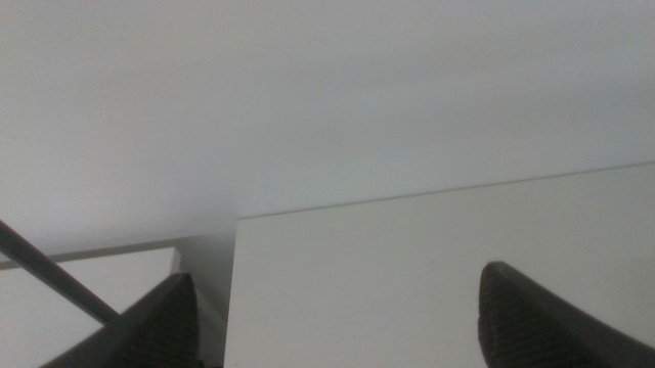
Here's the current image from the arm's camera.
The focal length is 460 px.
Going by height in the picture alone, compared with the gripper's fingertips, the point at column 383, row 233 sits higher.
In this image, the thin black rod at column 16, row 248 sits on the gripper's left.
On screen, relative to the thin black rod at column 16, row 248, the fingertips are lower.
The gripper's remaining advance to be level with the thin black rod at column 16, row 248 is 0.272 m.
